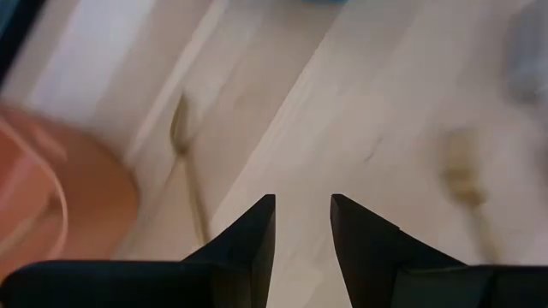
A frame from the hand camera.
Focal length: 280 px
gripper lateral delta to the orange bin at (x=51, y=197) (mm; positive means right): -210
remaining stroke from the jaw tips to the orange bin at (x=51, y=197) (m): 0.119
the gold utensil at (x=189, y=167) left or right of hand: left
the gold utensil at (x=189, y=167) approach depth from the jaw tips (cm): 11.0
